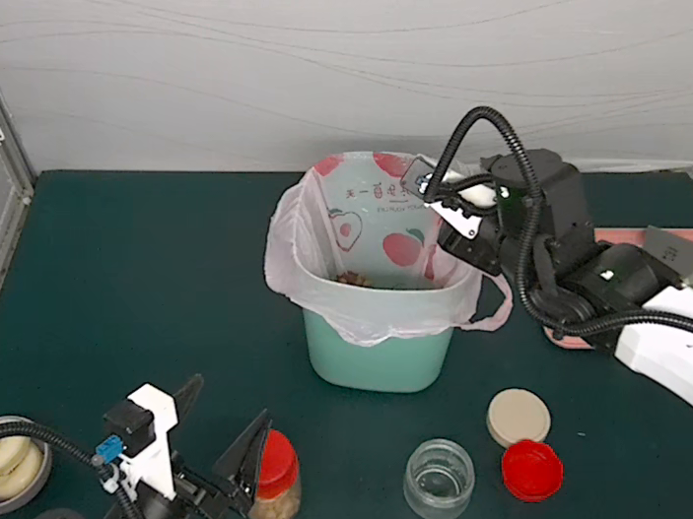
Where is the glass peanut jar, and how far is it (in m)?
(440, 475), 0.904 m
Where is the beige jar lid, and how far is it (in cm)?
(517, 414), 94.2 cm
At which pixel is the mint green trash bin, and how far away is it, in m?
(415, 361), 0.933 m
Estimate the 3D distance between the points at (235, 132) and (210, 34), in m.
0.189
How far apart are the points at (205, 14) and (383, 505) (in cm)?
71.9
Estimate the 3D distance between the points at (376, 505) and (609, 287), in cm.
46.0
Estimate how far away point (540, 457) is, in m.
0.909
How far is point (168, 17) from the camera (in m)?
1.051
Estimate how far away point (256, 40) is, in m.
1.087
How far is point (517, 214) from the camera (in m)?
0.581
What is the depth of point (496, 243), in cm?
65.9
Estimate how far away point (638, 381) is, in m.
0.555
